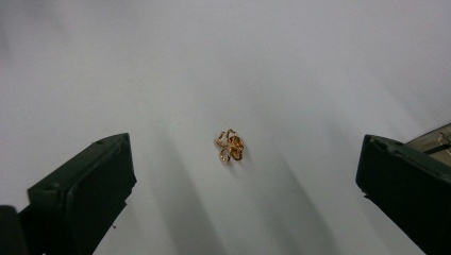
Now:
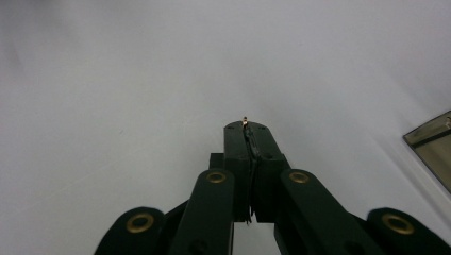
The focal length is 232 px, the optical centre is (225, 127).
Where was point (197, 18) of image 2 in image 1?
[192, 18]
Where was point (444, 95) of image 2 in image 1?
[437, 109]
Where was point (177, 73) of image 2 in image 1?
[167, 73]
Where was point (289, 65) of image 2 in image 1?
[283, 70]
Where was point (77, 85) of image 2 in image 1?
[63, 79]
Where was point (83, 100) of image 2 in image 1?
[69, 95]
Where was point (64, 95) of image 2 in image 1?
[49, 88]
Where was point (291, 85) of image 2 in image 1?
[284, 91]
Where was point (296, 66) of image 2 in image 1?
[290, 72]
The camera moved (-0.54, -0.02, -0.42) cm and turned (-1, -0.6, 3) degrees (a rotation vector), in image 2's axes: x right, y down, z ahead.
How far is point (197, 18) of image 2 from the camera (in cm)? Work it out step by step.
In image 1: (192, 18)
Lens distortion: small
With the camera's turn undone = (192, 18) rotated by (1, 0.6, -3) degrees = (188, 15)
Parallax in x = 188 - 197 = -9 px, too small to triangulate
Depth ~ 17.1 cm
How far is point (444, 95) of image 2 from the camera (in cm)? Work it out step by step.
In image 1: (437, 109)
Lens distortion: small
With the camera's turn undone = (437, 109) rotated by (1, 0.6, -3) degrees = (441, 93)
Parallax in x = 441 - 444 = -3 px, too small to triangulate
Depth ~ 14.5 cm
